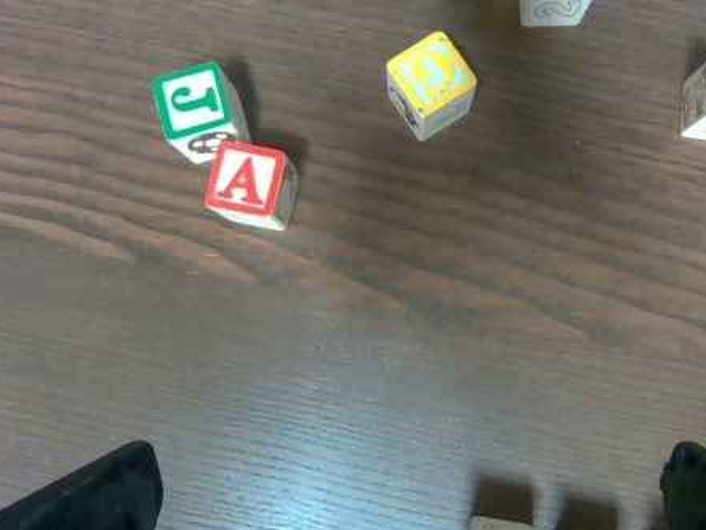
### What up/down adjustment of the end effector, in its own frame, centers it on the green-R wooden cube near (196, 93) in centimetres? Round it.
Up 5 centimeters.

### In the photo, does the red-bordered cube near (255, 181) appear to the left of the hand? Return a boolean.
True

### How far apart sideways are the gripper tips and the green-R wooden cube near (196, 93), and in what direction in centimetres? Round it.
Left 9 centimeters.

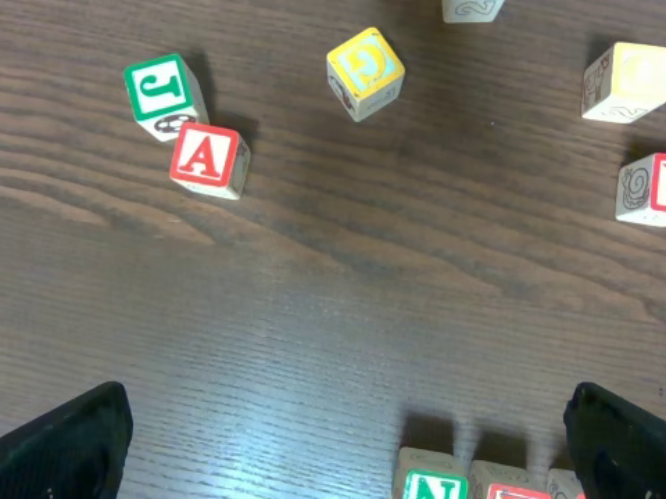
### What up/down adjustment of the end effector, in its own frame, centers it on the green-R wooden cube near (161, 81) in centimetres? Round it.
Up 5 centimeters.

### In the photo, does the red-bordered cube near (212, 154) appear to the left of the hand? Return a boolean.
True

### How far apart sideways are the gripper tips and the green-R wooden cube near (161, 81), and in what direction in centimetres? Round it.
Left 9 centimeters.

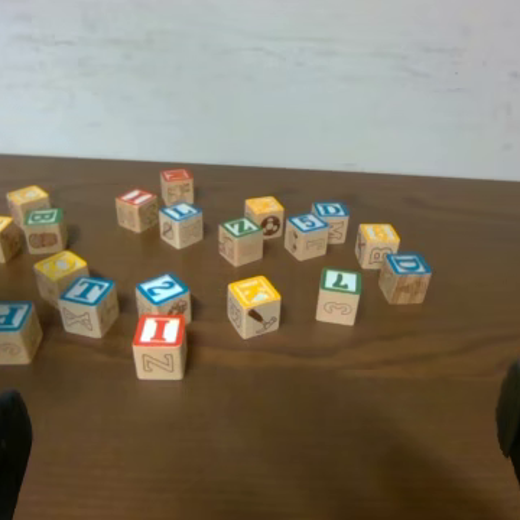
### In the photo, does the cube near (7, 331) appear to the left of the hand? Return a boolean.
True

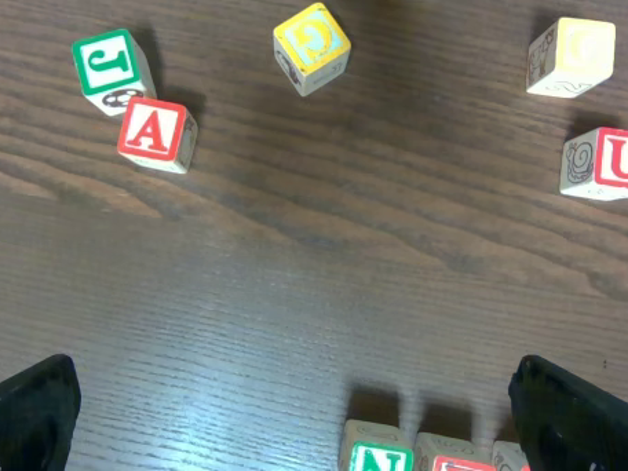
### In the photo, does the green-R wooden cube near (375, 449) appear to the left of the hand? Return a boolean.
False

